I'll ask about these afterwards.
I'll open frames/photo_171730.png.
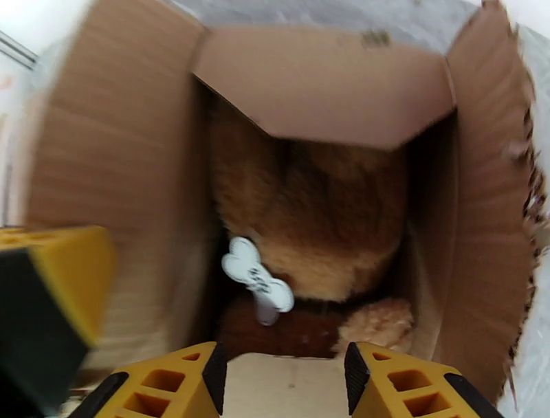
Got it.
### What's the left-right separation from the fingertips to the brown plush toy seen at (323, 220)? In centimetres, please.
1.9 centimeters to the right

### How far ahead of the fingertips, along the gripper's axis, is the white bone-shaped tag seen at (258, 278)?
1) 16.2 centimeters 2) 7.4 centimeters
2

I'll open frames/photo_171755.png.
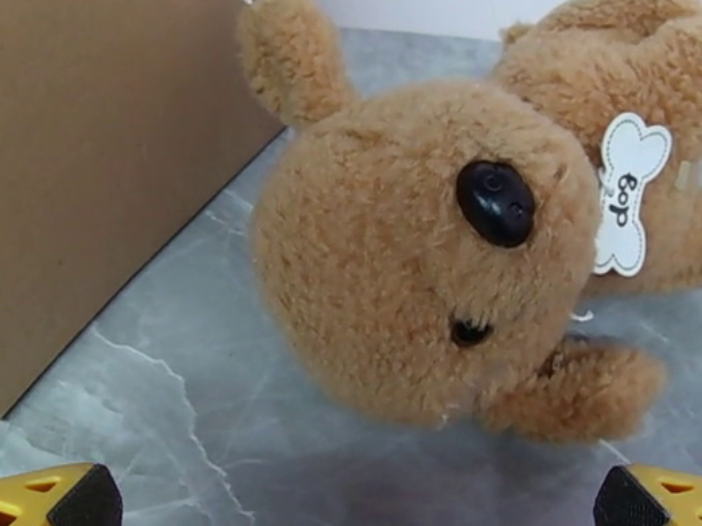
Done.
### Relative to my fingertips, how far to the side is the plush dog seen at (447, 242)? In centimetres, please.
1.9 centimeters to the right

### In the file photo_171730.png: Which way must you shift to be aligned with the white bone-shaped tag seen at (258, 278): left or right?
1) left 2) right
1

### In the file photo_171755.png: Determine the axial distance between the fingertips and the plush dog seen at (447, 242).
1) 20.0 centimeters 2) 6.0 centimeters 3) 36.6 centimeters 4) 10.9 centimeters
2

